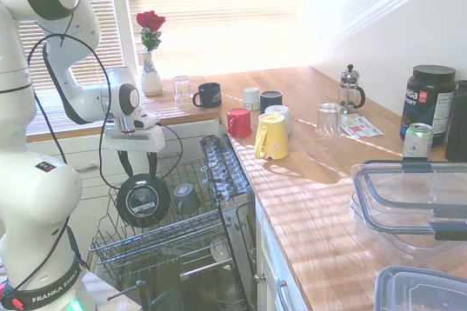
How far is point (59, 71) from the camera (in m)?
0.774
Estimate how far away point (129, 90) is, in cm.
89.2
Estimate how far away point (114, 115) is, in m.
0.889
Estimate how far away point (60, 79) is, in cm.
79.8
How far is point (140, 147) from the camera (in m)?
1.019
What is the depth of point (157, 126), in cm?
100.6
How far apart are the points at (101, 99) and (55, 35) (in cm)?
22.0
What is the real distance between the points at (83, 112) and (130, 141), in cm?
18.6
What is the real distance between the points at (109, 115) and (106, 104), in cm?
3.5
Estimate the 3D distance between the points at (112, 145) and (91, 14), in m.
0.462
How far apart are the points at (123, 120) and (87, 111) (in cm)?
12.0
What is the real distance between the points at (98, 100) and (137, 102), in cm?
10.7
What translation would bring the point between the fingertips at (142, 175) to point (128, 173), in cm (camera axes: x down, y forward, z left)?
-0.8, 0.4, 4.5
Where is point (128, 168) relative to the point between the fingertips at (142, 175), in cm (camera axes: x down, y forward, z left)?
-2.2, 0.0, 4.4
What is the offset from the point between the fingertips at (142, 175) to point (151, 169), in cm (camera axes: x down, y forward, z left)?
-2.4, -3.9, -3.9
